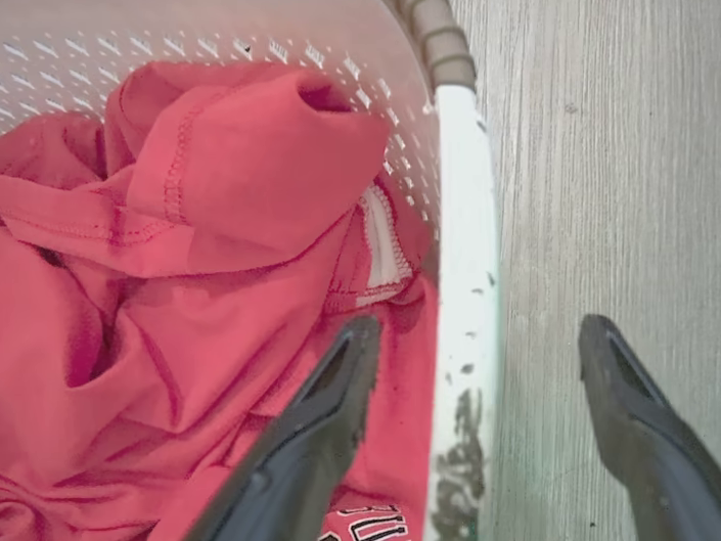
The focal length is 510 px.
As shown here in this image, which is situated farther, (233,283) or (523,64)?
(523,64)

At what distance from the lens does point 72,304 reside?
228 mm

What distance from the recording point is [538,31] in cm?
27.2

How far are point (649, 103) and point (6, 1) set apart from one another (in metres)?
0.28

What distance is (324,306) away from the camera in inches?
8.33

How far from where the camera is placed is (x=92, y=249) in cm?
21.3

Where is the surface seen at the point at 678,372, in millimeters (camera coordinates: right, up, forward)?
(152, -51, 220)

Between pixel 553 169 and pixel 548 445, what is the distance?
0.14 metres

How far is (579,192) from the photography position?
0.25 meters

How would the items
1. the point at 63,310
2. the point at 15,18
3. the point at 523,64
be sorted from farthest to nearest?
the point at 523,64
the point at 63,310
the point at 15,18

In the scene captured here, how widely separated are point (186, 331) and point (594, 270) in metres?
0.19

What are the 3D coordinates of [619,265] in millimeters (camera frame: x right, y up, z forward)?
(131, 2, 237)

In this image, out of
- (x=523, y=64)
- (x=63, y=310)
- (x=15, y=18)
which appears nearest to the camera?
(x=15, y=18)

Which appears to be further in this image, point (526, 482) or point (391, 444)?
point (526, 482)

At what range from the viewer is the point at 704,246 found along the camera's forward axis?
8.91 inches

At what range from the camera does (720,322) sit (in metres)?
0.22

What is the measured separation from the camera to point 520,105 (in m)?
0.27

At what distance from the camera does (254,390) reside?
212 mm

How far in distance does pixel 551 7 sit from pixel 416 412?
9.39 inches

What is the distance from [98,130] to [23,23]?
0.167 ft

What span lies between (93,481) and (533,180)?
0.766ft

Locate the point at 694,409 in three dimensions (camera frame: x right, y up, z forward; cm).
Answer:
(15.7, -6.7, 21.5)
